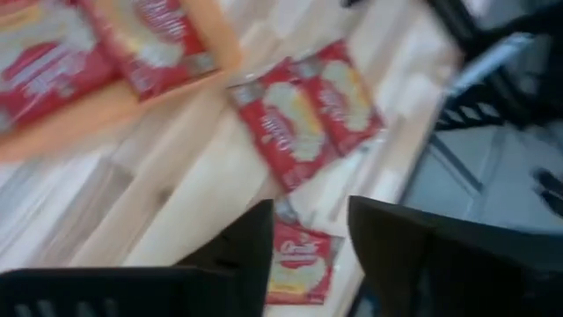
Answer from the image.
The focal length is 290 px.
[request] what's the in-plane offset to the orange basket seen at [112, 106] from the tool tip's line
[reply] Correction is 7.9 inches to the left and 0.3 inches up.
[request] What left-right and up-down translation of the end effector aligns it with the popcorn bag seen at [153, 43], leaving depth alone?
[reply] Move 5.7 inches to the left and 2.8 inches up.
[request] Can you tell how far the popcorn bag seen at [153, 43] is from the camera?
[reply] Looks like 11.5 inches.
